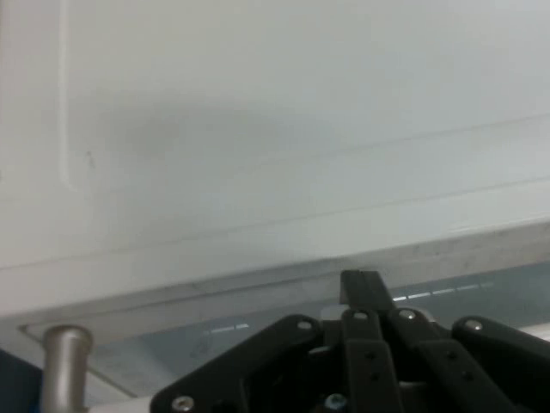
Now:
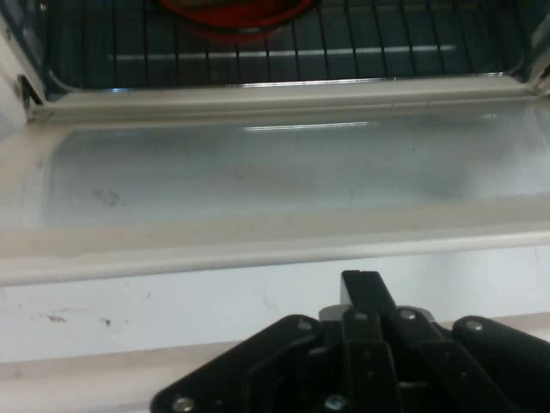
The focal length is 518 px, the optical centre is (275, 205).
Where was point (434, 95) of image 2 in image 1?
hidden
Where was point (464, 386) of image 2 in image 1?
on the gripper
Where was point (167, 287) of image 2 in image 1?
out of view
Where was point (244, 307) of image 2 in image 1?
out of view
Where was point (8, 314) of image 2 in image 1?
out of view
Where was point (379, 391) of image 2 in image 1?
on the gripper
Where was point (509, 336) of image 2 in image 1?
on the gripper
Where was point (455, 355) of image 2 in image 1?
on the gripper
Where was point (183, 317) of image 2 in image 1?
out of view
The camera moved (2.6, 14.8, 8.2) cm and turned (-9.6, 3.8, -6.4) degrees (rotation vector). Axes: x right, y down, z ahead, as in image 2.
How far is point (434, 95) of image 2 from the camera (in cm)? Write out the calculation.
Same point in image 1: hidden, so can't triangulate
Depth by eye: about 42.3 cm
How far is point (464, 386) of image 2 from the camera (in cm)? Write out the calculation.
Same point in image 1: it moves with the camera, so can't triangulate
Depth by eye: about 10.1 cm
